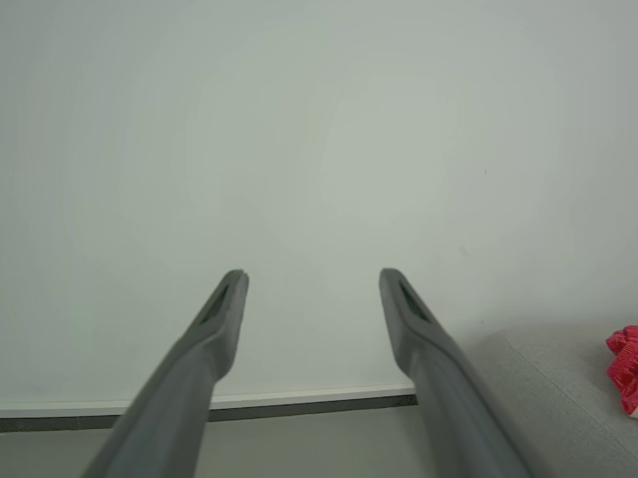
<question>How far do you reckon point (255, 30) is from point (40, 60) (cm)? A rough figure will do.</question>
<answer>roughly 27 centimeters</answer>
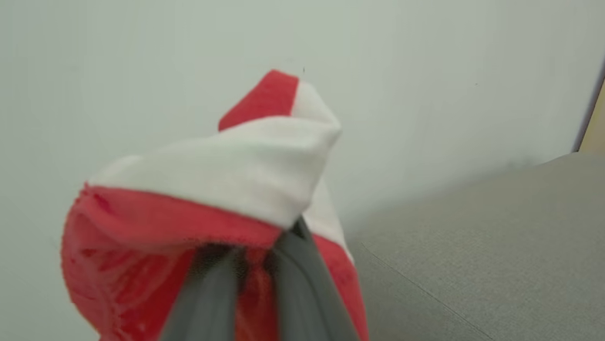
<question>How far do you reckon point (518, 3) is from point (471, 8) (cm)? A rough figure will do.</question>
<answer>roughly 19 centimeters</answer>
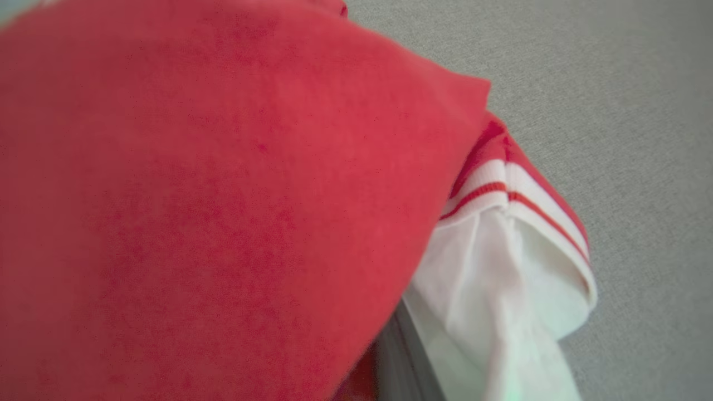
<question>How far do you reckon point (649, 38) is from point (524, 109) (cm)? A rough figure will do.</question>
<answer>roughly 16 centimeters</answer>
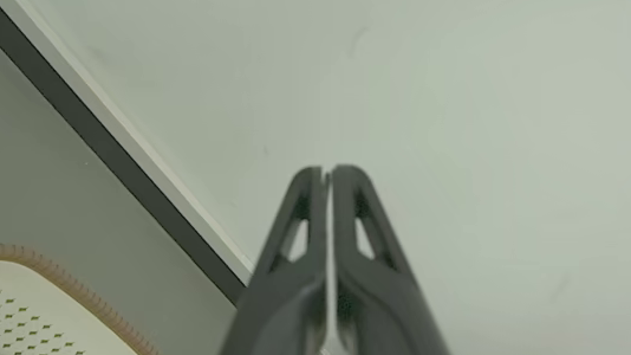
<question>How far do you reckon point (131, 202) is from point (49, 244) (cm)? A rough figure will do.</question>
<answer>roughly 14 centimeters</answer>
